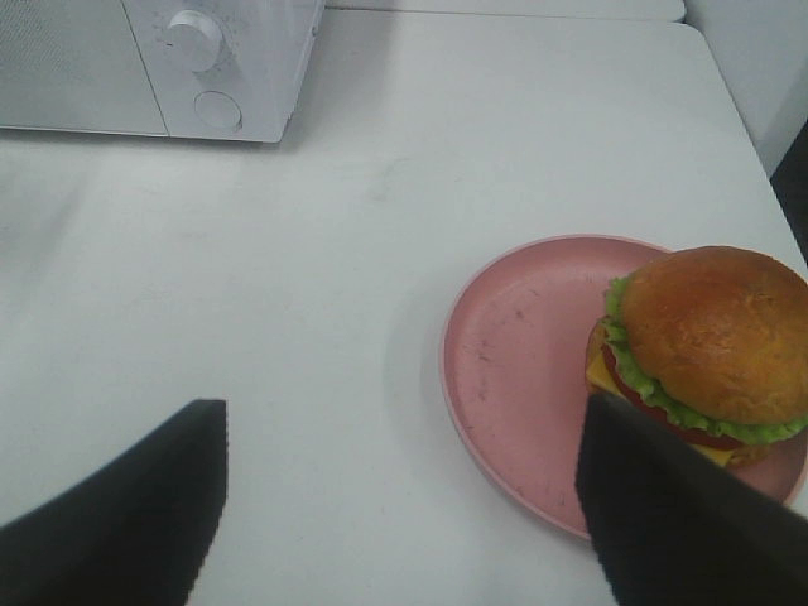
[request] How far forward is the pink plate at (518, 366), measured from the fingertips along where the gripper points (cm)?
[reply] 24.8 centimetres
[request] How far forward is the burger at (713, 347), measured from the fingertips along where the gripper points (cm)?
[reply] 16.8 centimetres
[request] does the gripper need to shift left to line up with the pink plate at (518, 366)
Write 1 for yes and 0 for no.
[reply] 0
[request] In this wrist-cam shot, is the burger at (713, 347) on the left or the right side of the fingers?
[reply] right
